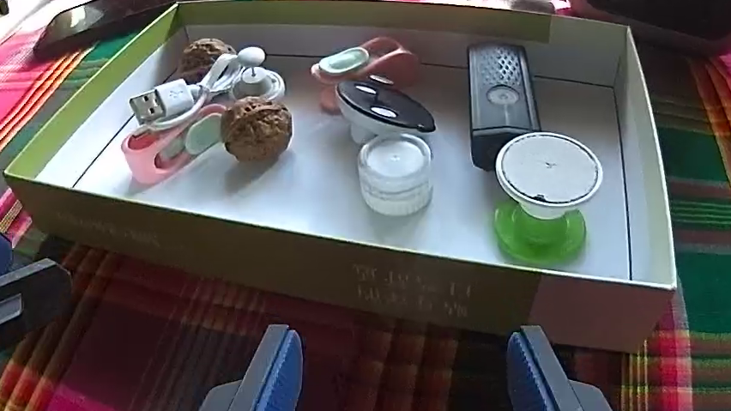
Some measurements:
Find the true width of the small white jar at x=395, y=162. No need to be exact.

1 inch.

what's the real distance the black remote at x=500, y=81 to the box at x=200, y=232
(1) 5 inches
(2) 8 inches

(1) 5 inches

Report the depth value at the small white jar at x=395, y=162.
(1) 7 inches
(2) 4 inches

(1) 7 inches

